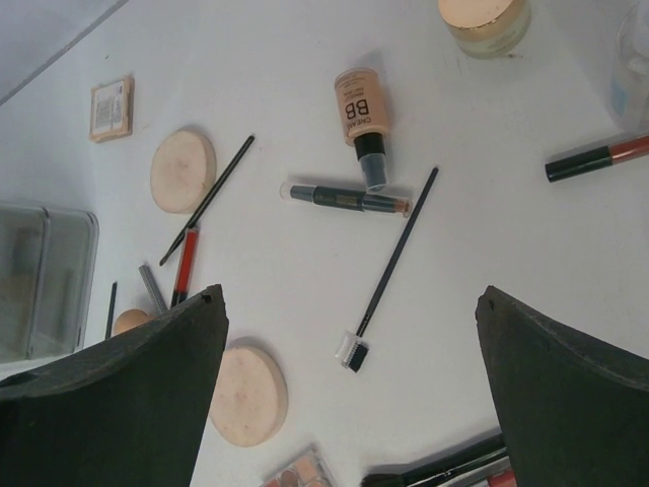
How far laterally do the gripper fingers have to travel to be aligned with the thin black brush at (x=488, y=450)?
0.091 meters to the right

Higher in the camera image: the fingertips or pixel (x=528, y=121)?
pixel (x=528, y=121)

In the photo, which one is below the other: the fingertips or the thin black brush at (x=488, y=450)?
the thin black brush at (x=488, y=450)

